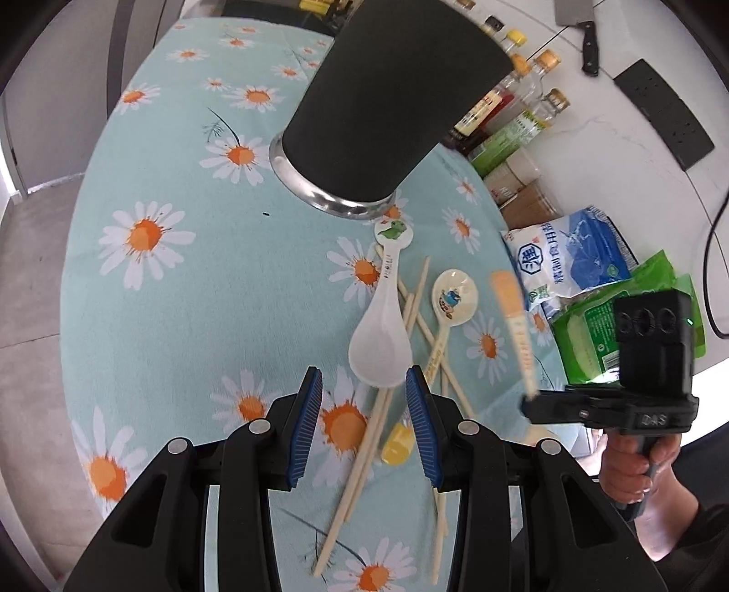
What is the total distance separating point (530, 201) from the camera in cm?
31.8

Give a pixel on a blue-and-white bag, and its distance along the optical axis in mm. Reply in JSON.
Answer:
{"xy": [570, 255], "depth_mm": 293}

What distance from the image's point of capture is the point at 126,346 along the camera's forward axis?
0.329ft

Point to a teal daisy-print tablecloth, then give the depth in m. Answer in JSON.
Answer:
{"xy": [192, 283], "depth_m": 0.131}

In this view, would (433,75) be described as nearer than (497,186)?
Yes

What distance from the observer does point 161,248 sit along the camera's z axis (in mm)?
126

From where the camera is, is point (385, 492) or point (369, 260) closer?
point (385, 492)

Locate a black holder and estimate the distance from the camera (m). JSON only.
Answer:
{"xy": [392, 109], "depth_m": 0.132}

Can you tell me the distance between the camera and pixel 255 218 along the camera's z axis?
0.545ft

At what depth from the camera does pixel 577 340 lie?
0.302 meters

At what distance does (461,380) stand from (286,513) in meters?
0.155

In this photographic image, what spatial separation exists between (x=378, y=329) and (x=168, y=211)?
153 millimetres

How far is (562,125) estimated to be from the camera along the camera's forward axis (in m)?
0.291

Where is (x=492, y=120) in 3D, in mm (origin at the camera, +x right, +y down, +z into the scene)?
(198, -289, 340)

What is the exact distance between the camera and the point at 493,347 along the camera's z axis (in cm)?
24.1

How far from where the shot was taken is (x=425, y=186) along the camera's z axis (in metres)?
0.287

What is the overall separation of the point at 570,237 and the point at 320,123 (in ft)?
1.065

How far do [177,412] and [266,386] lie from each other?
0.162ft

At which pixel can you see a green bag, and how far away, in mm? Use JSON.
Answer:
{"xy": [588, 342], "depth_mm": 289}

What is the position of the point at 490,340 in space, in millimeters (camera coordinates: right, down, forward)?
(116, 34, 242)

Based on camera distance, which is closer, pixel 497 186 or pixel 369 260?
pixel 369 260

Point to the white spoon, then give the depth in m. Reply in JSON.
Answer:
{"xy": [381, 346], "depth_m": 0.164}
